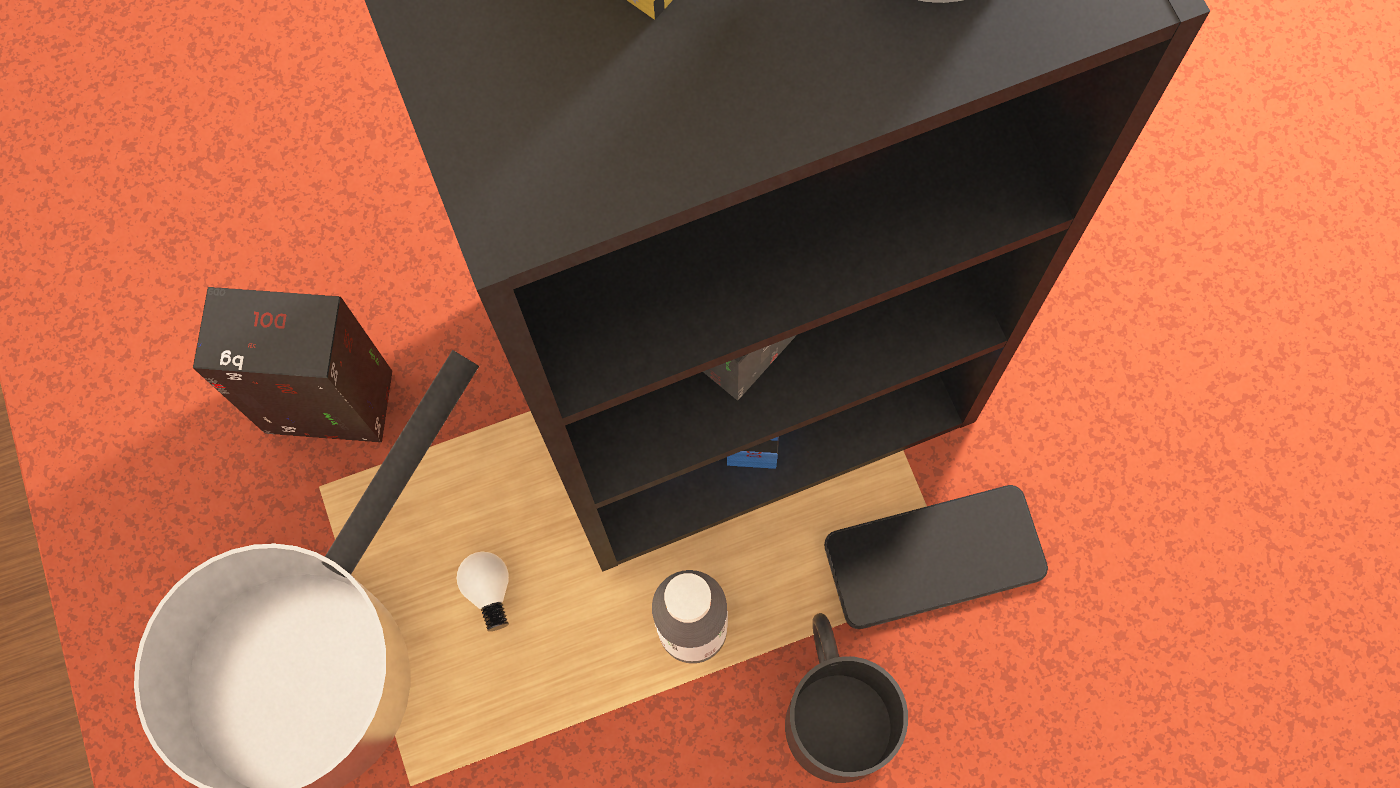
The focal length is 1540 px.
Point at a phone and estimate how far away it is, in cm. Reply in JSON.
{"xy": [935, 556], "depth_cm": 113.6}
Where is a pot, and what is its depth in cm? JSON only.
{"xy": [287, 646], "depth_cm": 113.0}
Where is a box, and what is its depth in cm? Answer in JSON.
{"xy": [294, 363], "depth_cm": 102.1}
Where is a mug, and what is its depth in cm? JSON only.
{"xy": [844, 714], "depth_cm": 111.0}
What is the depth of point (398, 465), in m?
1.059
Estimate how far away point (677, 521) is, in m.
1.142
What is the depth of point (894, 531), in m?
1.142
